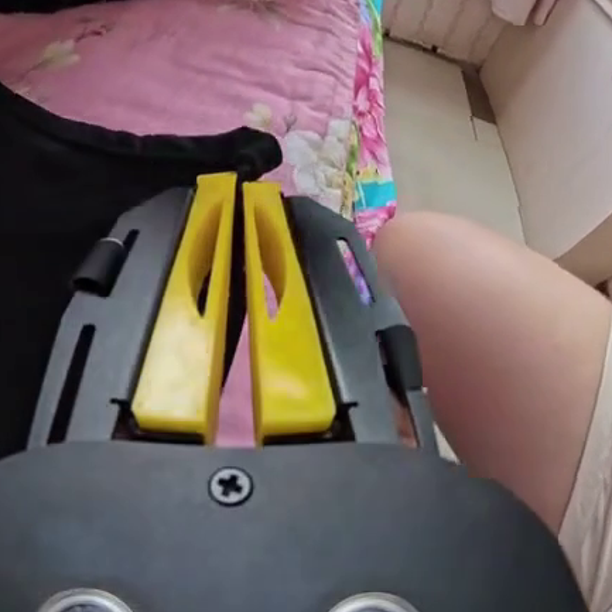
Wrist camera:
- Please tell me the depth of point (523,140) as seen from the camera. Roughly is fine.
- roughly 1305 millimetres
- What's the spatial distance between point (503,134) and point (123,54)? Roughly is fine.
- roughly 1578 millimetres
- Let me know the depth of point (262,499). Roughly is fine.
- roughly 56 millimetres
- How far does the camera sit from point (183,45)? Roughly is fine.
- roughly 313 millimetres
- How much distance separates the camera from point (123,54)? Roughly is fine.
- roughly 291 millimetres
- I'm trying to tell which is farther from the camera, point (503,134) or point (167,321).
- point (503,134)
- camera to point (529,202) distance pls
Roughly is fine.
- roughly 1265 millimetres
